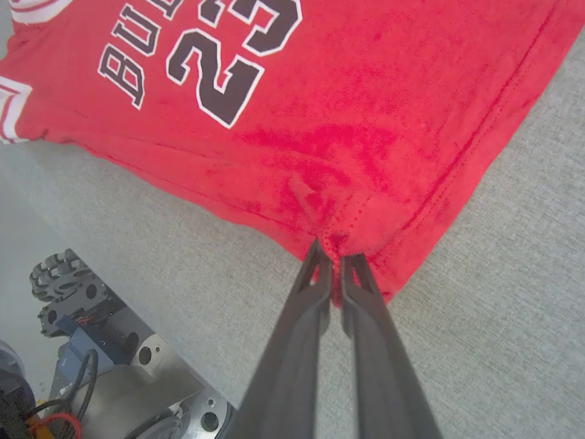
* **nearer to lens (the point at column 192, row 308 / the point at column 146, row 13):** the point at column 192, row 308
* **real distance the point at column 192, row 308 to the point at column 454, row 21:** 23.6 centimeters
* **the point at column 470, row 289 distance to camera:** 14.2 centimeters
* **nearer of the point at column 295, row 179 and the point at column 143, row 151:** the point at column 295, row 179
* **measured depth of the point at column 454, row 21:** 15.6 centimeters
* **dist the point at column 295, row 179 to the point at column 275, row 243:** 4.3 centimeters
